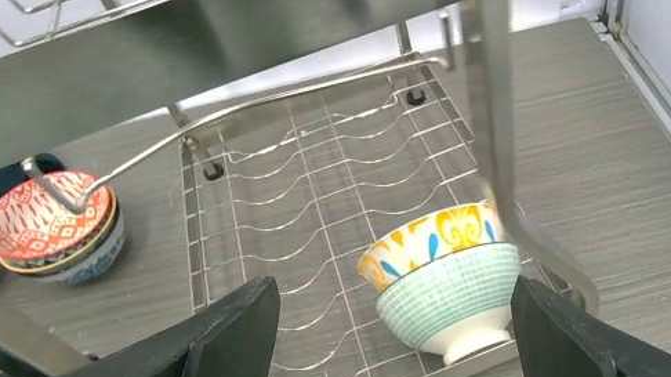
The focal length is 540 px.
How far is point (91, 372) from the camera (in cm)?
8.3
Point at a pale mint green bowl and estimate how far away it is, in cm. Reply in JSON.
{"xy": [446, 308], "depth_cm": 35.6}
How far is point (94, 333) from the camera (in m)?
0.537
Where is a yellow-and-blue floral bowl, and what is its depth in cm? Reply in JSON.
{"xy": [453, 229], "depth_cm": 36.7}
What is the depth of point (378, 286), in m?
0.396
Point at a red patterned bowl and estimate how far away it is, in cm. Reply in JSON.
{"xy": [29, 227], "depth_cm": 56.7}
